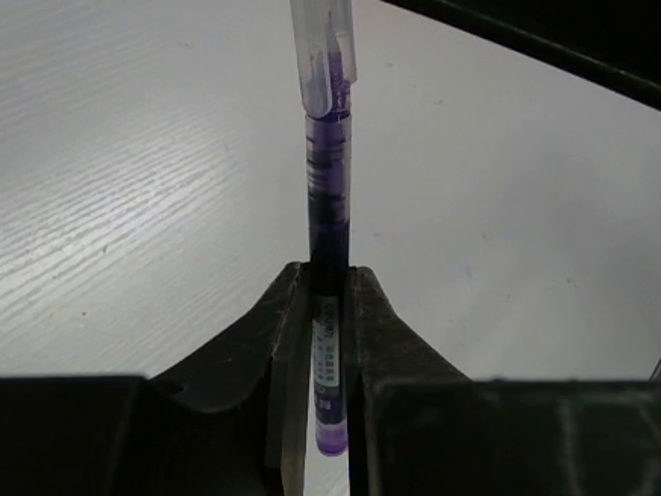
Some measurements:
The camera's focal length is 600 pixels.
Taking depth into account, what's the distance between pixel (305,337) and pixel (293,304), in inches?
0.7

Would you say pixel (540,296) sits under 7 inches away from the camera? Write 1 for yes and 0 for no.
0

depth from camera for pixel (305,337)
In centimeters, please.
9.7

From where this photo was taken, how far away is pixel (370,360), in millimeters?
87

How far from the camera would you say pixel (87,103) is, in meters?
0.299

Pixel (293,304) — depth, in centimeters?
11.4

